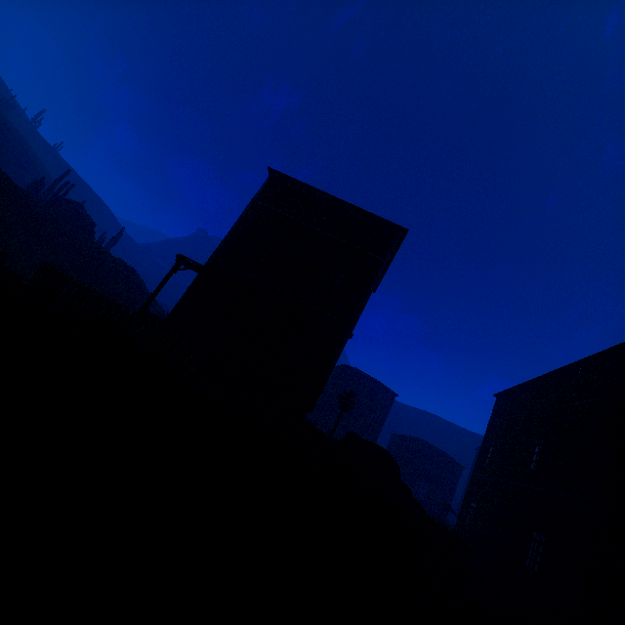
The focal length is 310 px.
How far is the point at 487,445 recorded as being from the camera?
71.7 feet

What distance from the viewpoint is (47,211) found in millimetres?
26453

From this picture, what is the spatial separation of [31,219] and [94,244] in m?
5.62

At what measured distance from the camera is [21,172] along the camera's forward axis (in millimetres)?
46344

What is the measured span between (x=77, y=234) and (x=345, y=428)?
1395 inches

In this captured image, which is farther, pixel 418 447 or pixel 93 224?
pixel 418 447

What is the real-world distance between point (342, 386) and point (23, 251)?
33760mm

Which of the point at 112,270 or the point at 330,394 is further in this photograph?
the point at 330,394

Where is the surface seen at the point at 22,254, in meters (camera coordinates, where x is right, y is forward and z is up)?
(-20.07, 21.66, 4.03)

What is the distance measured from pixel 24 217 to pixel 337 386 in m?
34.6

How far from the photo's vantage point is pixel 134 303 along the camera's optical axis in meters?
28.5

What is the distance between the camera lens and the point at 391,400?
4162cm

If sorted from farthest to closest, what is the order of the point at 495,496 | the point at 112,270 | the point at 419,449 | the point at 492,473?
the point at 419,449
the point at 112,270
the point at 492,473
the point at 495,496

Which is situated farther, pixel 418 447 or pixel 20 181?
pixel 20 181

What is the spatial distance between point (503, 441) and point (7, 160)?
6734 cm

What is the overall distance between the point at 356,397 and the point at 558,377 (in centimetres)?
2673

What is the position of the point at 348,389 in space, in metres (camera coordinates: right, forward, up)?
(4.68, 41.00, -10.06)

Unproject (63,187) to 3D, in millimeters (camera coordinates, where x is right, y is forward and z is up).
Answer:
(-28209, 35469, 14243)

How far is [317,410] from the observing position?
42031 millimetres

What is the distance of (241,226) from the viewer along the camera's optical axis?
1658 cm

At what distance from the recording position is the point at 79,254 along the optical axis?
26766 millimetres

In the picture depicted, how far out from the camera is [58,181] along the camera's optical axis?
3575 cm

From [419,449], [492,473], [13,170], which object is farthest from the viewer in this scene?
[13,170]
